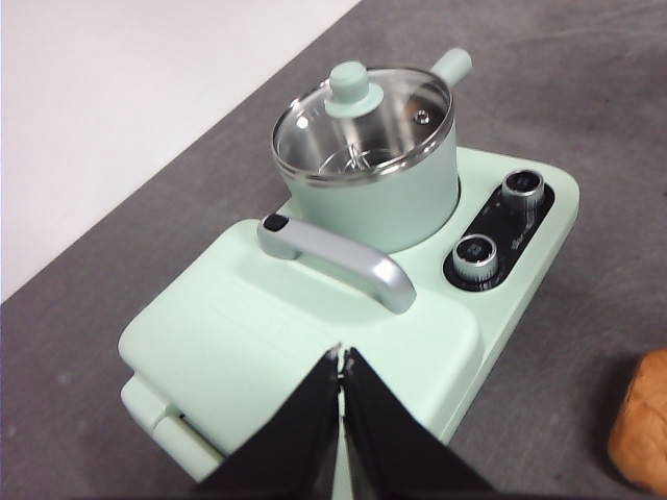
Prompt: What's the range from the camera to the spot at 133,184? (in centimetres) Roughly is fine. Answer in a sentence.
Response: The range from the camera to the spot at 133,184 is 70 cm.

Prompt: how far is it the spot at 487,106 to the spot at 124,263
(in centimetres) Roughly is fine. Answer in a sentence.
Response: The 3D distance between the spot at 487,106 and the spot at 124,263 comes to 50 cm.

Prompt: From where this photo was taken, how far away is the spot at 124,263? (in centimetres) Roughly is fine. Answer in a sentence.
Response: Measured from the camera, the spot at 124,263 is 60 cm away.

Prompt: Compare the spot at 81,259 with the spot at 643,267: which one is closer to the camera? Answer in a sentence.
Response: Between the spot at 81,259 and the spot at 643,267, the one that comes first in depth is the spot at 643,267.

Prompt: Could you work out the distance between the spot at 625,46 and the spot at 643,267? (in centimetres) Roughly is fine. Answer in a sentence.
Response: Measured in 3D, the distance from the spot at 625,46 to the spot at 643,267 is 37 cm.

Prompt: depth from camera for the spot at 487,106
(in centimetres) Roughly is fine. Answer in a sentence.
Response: The camera is separated from the spot at 487,106 by 61 cm.

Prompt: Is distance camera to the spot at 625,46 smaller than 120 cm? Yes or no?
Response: Yes.

